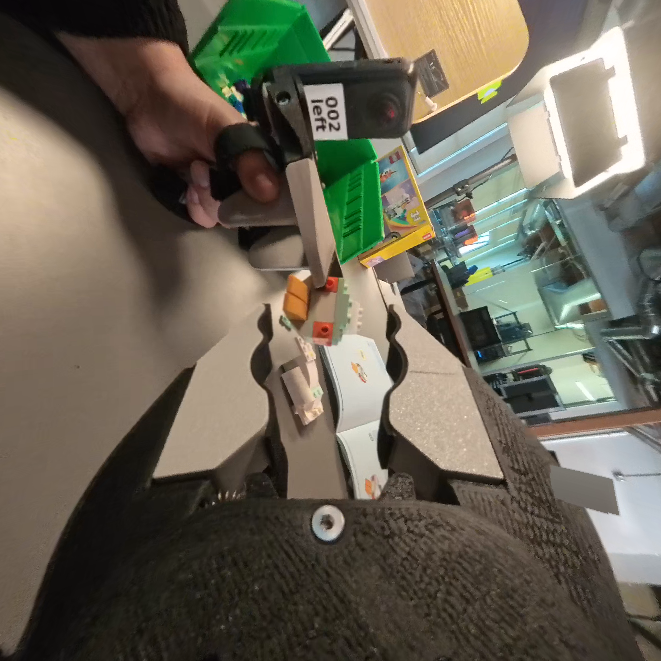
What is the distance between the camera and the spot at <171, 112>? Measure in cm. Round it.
17 centimetres
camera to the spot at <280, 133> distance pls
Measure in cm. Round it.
15 centimetres
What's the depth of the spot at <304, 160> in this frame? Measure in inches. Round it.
5 inches
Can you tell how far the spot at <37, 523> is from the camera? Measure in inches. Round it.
4 inches
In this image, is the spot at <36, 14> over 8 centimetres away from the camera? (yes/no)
Yes
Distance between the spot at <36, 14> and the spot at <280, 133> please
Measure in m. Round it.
0.16 metres
